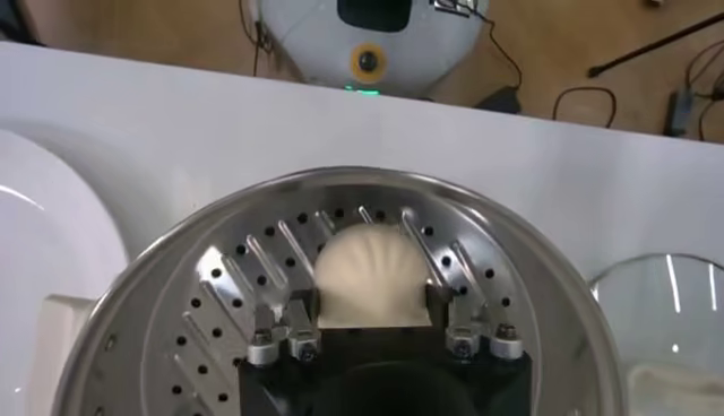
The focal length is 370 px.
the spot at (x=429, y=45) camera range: 35.3 in
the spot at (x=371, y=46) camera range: 34.5 in
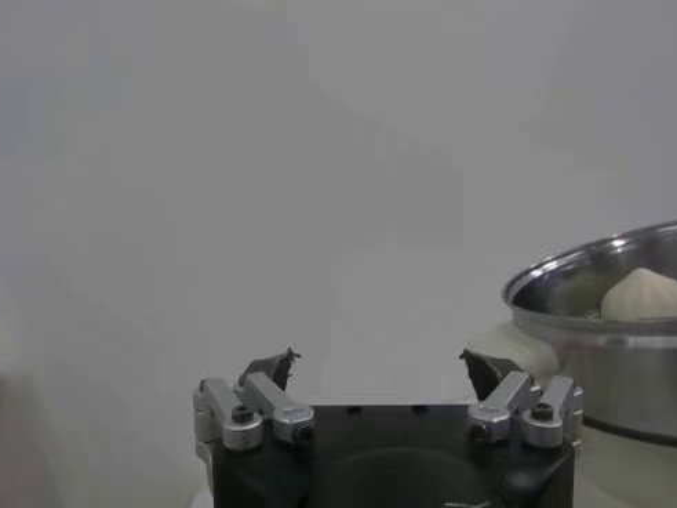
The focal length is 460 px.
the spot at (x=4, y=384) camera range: 25.2 in
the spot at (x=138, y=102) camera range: 24.0 in
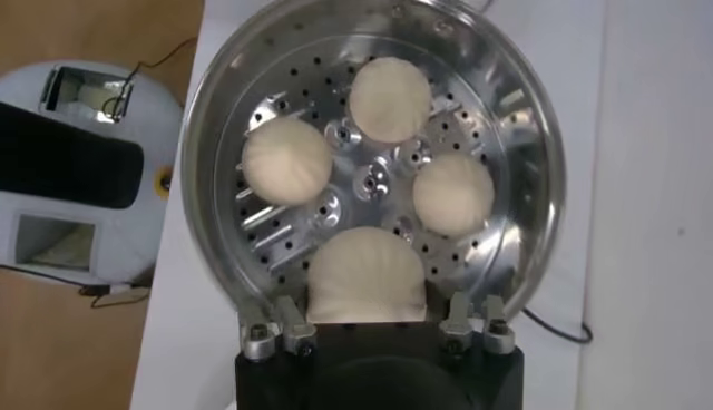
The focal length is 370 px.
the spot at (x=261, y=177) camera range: 11.7 in
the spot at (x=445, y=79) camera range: 14.0 in
